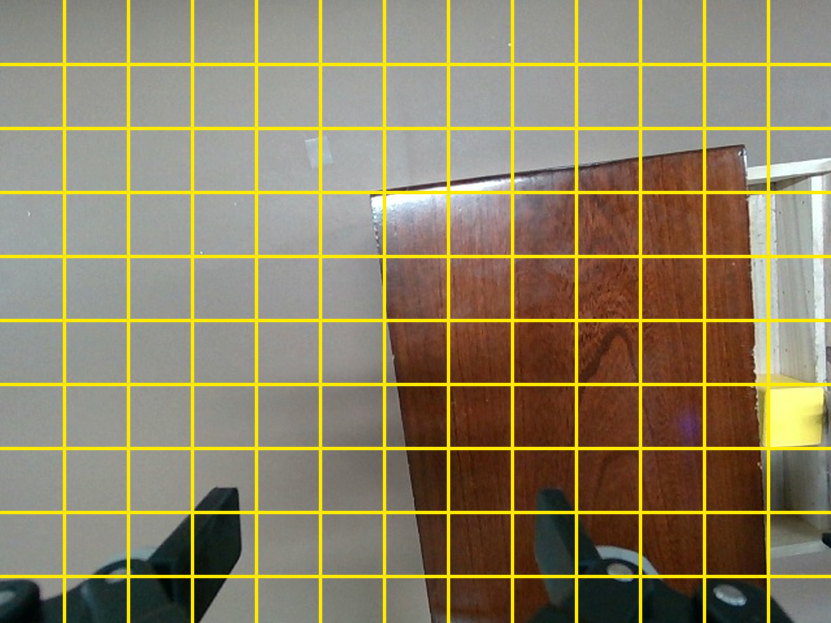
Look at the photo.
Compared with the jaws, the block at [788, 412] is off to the right.
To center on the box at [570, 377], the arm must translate right.
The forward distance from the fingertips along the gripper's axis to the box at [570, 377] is nineteen centimetres.
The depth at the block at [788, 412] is forty centimetres.
